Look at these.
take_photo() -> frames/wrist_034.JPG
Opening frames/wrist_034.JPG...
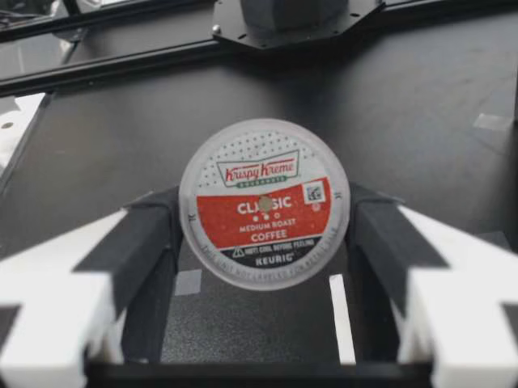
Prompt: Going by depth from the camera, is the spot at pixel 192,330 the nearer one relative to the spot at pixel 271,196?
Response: no

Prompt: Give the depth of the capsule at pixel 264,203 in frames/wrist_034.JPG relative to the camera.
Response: 11.4 cm

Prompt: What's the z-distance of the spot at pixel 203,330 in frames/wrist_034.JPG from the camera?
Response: 34.2 cm

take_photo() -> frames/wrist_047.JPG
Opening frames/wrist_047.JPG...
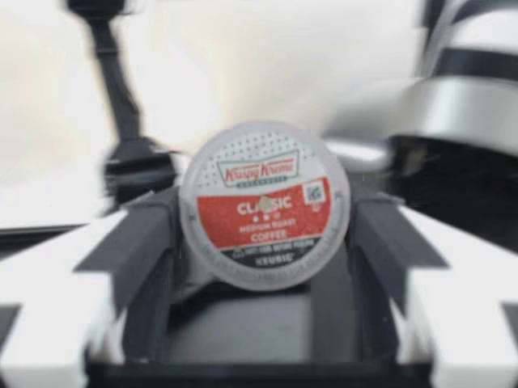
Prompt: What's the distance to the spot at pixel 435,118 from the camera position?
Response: 27.7 cm

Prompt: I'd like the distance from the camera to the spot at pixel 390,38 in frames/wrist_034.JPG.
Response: 56.5 cm

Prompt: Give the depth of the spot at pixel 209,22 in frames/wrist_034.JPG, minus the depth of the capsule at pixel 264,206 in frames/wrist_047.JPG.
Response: 58.1 cm

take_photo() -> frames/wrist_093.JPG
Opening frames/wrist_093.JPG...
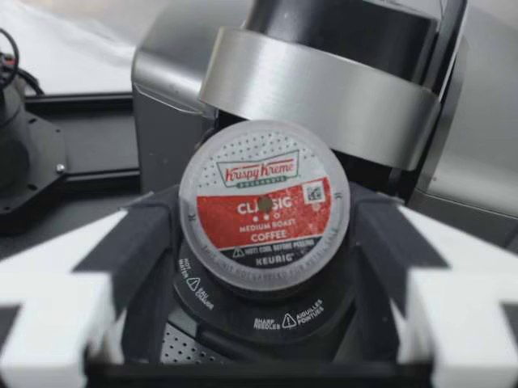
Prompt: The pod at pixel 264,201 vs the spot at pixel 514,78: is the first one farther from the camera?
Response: no

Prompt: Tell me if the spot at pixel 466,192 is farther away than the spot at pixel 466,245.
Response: yes

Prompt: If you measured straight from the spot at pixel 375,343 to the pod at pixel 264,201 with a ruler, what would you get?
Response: 3.7 cm

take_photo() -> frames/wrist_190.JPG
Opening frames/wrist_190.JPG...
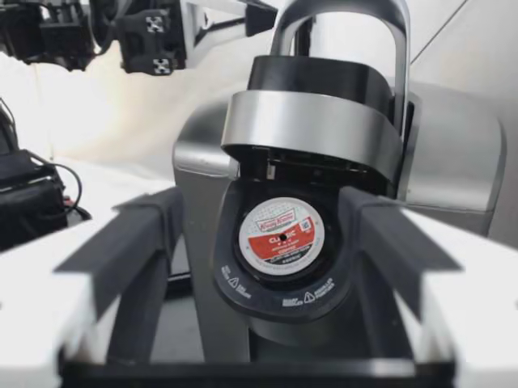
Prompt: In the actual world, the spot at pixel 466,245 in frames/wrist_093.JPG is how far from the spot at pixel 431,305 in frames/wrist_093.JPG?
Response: 2.0 cm

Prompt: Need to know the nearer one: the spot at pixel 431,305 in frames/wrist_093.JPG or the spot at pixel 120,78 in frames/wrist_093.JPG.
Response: the spot at pixel 431,305 in frames/wrist_093.JPG

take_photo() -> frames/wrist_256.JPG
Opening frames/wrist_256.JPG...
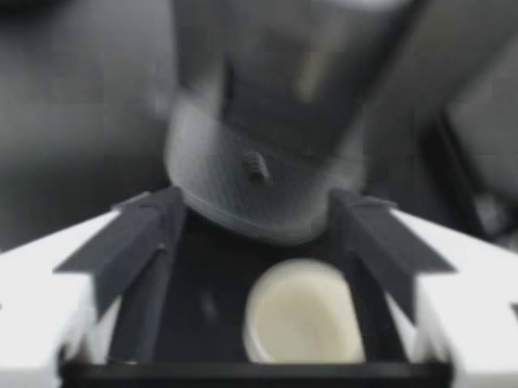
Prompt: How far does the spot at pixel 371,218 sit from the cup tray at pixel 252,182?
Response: 35.3 cm

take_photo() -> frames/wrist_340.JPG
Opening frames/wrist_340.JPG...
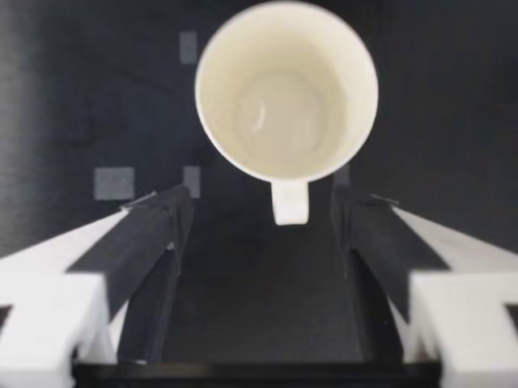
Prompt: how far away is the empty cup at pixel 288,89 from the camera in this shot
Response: 30.7 cm

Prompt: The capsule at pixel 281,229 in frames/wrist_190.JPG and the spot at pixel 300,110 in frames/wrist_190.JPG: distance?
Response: 7.1 cm

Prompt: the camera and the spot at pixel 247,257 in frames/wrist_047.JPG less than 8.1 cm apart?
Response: no

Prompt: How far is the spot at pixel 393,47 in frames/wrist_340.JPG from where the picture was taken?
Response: 31.1 cm

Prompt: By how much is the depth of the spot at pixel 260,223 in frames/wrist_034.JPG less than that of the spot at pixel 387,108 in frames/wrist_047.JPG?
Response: 29.2 cm

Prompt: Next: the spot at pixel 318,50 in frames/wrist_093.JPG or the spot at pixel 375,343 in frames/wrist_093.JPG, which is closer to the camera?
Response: the spot at pixel 375,343 in frames/wrist_093.JPG

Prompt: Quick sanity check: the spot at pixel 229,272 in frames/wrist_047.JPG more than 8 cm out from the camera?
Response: yes

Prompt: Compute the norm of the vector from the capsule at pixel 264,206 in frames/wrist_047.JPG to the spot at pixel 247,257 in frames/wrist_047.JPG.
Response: 1.2 cm

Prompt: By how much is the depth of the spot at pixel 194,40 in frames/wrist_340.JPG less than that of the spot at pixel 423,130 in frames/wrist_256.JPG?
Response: 23.2 cm

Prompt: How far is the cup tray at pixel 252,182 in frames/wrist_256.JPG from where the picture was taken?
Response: 44.6 cm

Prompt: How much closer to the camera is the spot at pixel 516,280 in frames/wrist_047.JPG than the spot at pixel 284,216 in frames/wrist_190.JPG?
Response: 23.8 cm

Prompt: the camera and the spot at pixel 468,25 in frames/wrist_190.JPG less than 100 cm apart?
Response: yes

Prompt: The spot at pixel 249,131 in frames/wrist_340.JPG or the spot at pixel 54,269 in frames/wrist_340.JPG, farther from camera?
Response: the spot at pixel 249,131 in frames/wrist_340.JPG

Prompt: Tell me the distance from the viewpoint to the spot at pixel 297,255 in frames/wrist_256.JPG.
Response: 45.6 cm

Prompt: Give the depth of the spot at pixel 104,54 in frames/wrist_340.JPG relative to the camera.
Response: 30.9 cm

